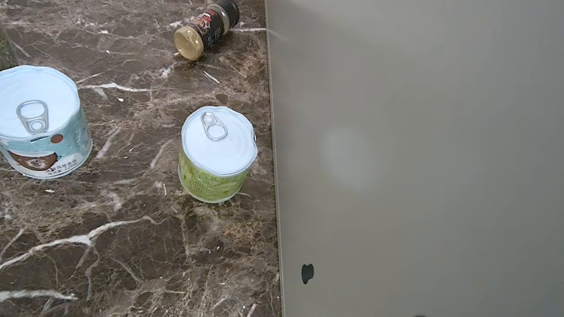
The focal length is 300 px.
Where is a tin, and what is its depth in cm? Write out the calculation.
Location: (218, 152)
Edges: (179, 150), (255, 158)
Apparent size = √((255 - 179)² + (158 - 150)²) = 76 px
Physical size ≈ 7.1 cm
Depth = focal length × physical size / apparent size = 300 × 7.1 / 76 = 28.0 cm
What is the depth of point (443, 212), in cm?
13.2
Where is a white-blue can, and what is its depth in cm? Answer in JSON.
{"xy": [29, 114], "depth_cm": 24.6}
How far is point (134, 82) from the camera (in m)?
0.364
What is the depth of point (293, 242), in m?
0.284
